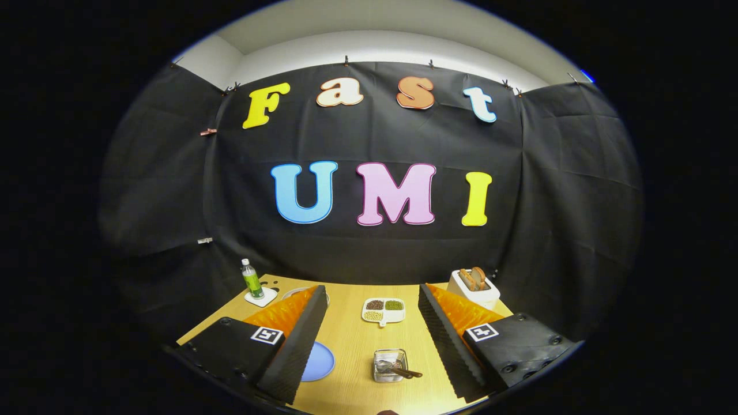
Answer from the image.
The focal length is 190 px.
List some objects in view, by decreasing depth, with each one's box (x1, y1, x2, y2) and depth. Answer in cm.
- colorful letter cutout: [462, 172, 492, 227], 85.8 cm
- colorful letter cutout: [357, 163, 436, 226], 84.5 cm
- colorful letter cutout: [271, 161, 338, 224], 80.6 cm
- colorful letter cutout: [463, 87, 496, 123], 79.1 cm
- colorful letter cutout: [397, 77, 434, 110], 78.7 cm
- colorful letter cutout: [316, 78, 364, 107], 76.7 cm
- colorful letter cutout: [243, 82, 290, 129], 73.0 cm
- green bottle: [242, 259, 265, 299], 59.7 cm
- white divided tray: [361, 297, 406, 327], 56.6 cm
- bread slice: [470, 267, 488, 290], 54.2 cm

